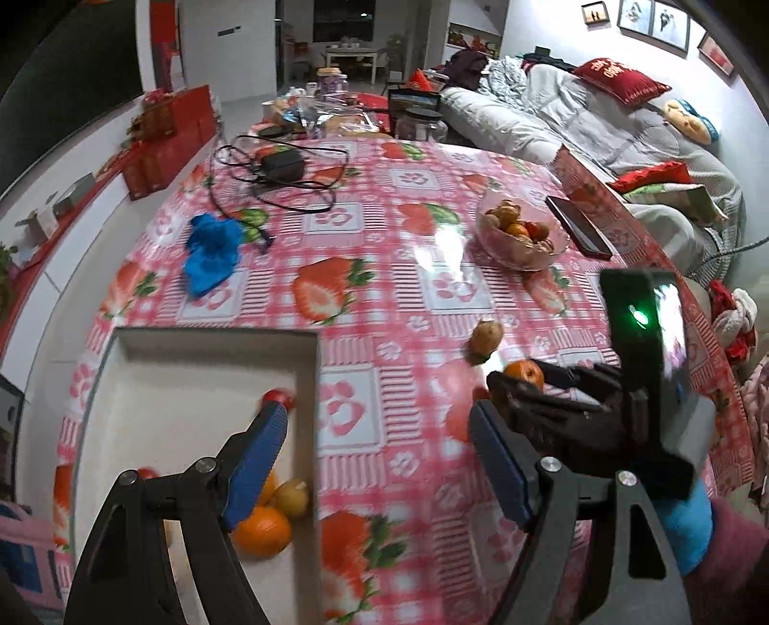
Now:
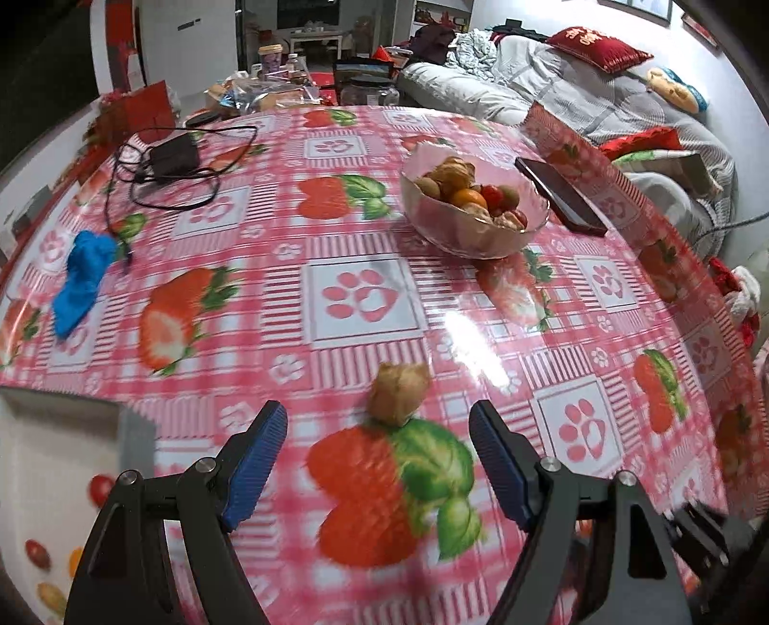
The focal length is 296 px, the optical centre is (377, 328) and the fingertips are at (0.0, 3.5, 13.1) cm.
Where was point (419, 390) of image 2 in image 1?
[499, 338]
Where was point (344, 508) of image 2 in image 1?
[460, 405]
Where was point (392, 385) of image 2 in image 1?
[486, 330]
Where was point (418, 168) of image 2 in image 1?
[485, 207]
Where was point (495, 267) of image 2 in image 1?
[533, 276]
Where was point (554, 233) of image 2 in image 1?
[571, 257]
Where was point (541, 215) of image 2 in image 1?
[563, 244]
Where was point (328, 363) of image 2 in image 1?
[442, 322]
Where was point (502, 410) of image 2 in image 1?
[540, 358]
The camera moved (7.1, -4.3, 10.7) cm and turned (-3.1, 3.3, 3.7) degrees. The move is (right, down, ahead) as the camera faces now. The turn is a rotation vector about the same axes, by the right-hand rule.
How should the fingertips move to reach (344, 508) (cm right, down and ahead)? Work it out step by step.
In image 1: (460, 405)
Lens distortion: too large to triangulate
Depth by eye ≈ 12.2 cm
Right of the camera ≈ -1.5 cm
Down from the camera ≈ 8.6 cm
From the fingertips = (right, down, depth) - fingertips = (-1.5, 8.6, 12.2) - (0.0, 3.5, 13.1) = (-1.5, 5.1, -0.9) cm
Between the fingers? no
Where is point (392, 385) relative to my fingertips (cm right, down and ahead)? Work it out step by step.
In image 1: (486, 330)
Lens distortion: small
Without the rotation = (486, 330) rotated by (3.1, -3.3, -3.7) degrees = (467, 308)
Shift in y = 308 - 385 = -77 px
Pixels from centre = 308 - 328 = -20 px
Depth = (focal length · move down - pixels from centre · move ahead) / shift = (296 · (-4.3) - (-20) · 10.7) / (-77) = (-1272.8 - (-214)) / (-77) = -1058.8 / (-77) = 13.8 cm
Right of the camera = (x - centre x) · depth / focal length = (392 - 377) · 13.8 / 296 = 0.7 cm
Down from the camera = (y - centre y) · depth / focal length = (385 - 328) · 13.8 / 296 = 2.7 cm
From the fingertips = (right, down, depth) - fingertips = (0.7, 2.7, 13.8) - (0.0, 3.5, 13.1) = (0.7, -0.8, 0.7) cm
Between the fingers? maybe
